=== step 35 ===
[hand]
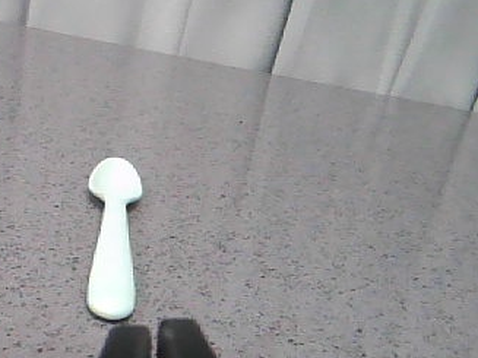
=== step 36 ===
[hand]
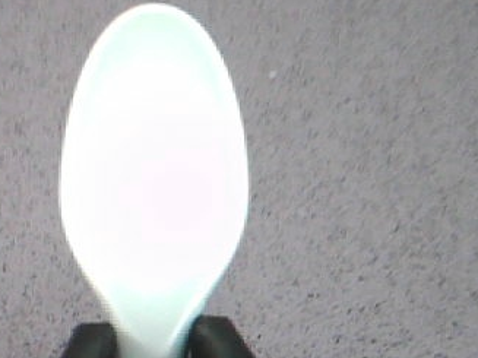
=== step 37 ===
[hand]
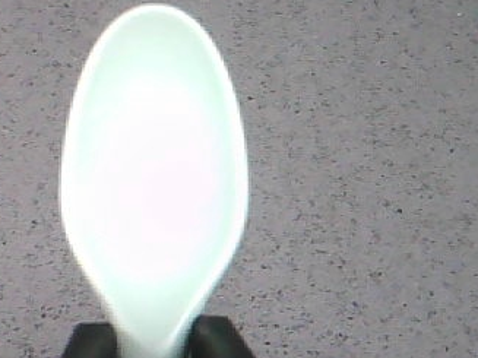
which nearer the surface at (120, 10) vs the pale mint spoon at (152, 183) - The pale mint spoon at (152, 183)
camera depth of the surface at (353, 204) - 450 mm
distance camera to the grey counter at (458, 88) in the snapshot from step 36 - 505 mm
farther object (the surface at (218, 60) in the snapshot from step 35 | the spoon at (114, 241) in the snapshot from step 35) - The surface at (218, 60) in the snapshot from step 35
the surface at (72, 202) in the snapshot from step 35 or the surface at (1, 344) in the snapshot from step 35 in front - The surface at (1, 344) in the snapshot from step 35
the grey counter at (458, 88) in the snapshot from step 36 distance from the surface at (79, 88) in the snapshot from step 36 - 410 mm
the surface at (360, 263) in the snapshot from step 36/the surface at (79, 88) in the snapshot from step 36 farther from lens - The surface at (360, 263) in the snapshot from step 36
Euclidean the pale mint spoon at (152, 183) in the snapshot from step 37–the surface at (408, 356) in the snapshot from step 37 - 299 mm
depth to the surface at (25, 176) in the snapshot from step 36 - 388 mm
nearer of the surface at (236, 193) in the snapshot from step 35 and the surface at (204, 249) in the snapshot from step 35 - The surface at (204, 249) in the snapshot from step 35
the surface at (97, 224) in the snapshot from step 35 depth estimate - 391 mm
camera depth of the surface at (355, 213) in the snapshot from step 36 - 431 mm
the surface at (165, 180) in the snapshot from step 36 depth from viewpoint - 134 mm
